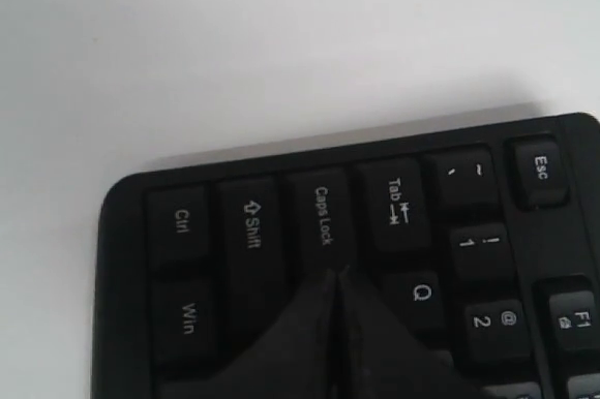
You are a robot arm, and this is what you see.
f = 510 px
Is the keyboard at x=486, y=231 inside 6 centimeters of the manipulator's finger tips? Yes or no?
yes

